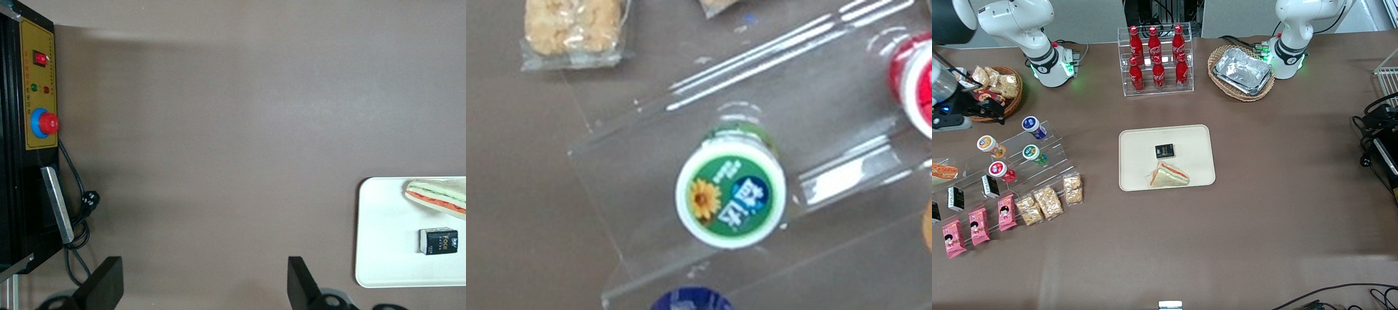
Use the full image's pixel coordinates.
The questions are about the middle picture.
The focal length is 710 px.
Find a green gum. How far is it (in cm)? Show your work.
Pixel: (733, 195)
Endpoints: (693, 236), (770, 149)
Size in the image = sqrt((770 - 693)^2 + (236 - 149)^2) = 116 px
Physical size: about 5.9 cm
Depth = focal length * physical size / size in the image = 710 * 5.9 / 116 = 36.1 cm
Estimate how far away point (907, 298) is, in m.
0.54
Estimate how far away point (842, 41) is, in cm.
50.8
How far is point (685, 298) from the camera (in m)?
0.37
